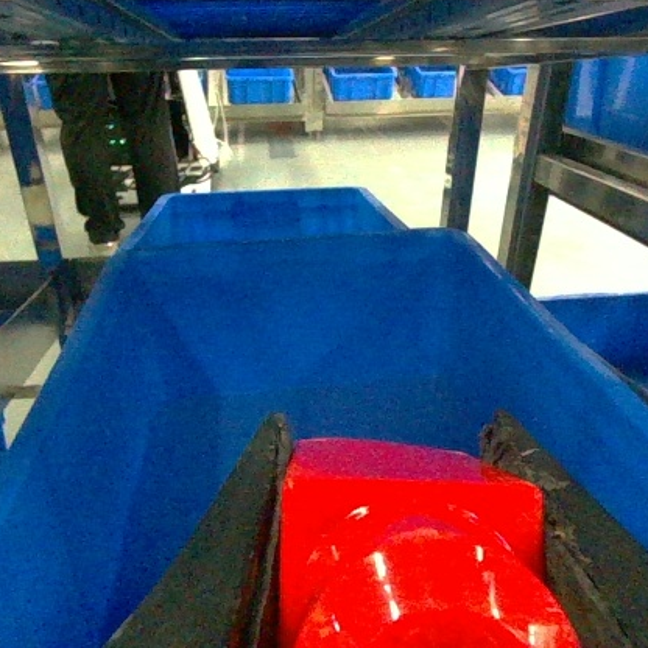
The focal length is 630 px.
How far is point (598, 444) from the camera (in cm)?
35.5
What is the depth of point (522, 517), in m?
0.08
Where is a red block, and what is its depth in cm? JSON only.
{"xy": [415, 545], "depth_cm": 6.6}
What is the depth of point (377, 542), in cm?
6.8
